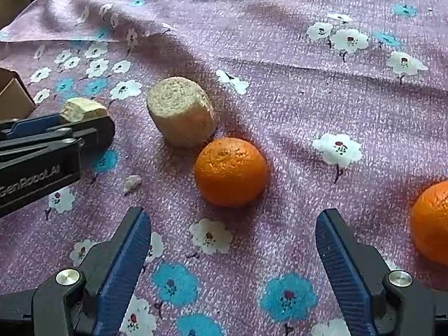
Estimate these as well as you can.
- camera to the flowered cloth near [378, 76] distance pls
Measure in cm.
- Estimated at 18.9 centimeters.
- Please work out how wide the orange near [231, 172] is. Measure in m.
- It measures about 0.035 meters.
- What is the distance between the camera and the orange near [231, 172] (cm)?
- About 14.4 centimeters.
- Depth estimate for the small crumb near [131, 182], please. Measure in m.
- Around 0.181 meters.
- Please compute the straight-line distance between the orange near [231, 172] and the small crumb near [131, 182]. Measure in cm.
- approx 7.0 centimeters
